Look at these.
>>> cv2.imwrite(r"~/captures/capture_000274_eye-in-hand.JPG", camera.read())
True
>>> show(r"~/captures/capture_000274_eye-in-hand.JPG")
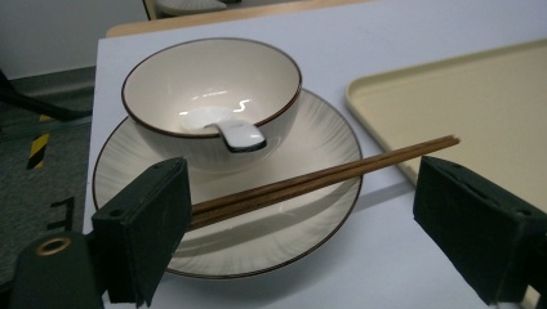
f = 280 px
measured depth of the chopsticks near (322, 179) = 171 millimeters
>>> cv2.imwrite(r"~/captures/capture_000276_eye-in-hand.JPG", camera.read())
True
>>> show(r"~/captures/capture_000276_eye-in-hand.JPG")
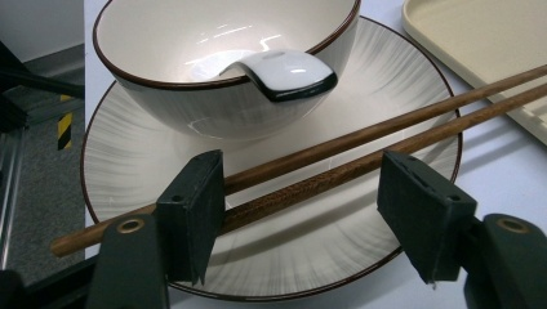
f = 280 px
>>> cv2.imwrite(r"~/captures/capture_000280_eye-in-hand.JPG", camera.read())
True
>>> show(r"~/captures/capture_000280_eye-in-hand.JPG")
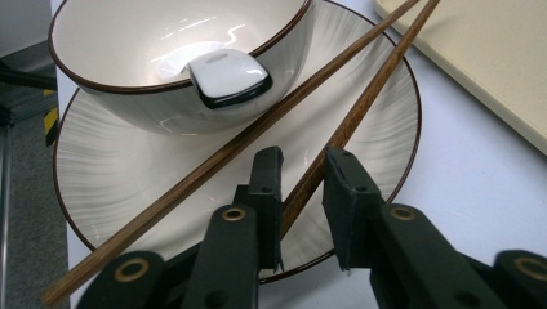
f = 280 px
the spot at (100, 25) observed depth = 136 millimeters
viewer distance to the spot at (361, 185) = 74 millimeters
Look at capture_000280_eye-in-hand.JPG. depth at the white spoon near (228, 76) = 68 millimeters
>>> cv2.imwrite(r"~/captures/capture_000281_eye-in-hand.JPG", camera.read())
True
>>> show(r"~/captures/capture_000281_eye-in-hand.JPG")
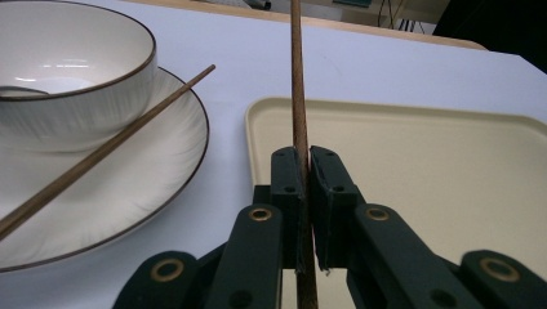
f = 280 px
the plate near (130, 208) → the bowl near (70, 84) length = 109 millimeters
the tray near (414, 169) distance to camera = 252 millimeters
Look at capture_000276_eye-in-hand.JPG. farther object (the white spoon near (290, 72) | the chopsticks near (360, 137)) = the chopsticks
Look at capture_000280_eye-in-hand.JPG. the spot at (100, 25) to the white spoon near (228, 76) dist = 110 millimeters
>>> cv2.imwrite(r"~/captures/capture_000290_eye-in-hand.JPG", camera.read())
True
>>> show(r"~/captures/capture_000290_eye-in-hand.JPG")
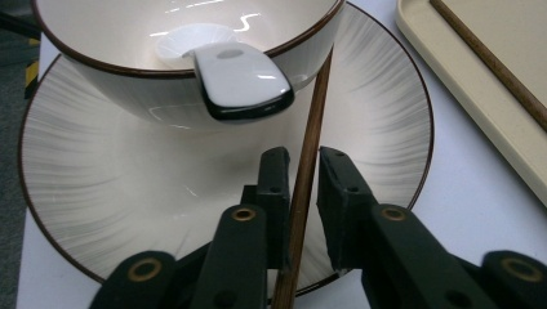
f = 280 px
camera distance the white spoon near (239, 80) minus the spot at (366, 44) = -101 millimeters
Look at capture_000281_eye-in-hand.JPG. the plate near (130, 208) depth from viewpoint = 168 millimeters
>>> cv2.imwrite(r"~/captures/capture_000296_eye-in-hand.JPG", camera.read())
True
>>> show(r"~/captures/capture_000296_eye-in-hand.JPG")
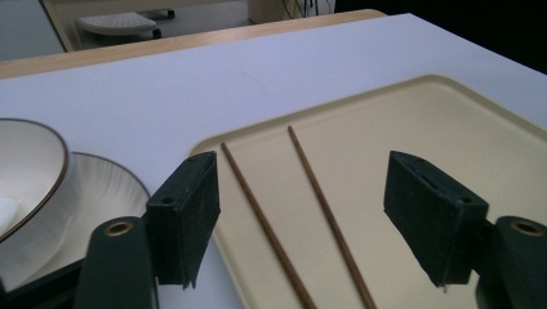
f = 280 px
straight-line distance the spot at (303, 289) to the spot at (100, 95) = 303 millimeters
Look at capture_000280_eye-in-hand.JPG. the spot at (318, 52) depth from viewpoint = 179 millimeters
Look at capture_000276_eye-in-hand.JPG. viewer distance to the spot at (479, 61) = 180 millimeters
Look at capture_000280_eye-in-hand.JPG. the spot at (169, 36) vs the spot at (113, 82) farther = the spot at (169, 36)
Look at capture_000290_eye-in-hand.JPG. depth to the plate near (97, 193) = 125 millimeters
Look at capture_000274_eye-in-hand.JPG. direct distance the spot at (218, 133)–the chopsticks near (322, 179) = 69 millimeters
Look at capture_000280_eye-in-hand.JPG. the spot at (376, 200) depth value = 72 millimeters
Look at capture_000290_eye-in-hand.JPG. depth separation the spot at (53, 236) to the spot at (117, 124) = 48 millimeters
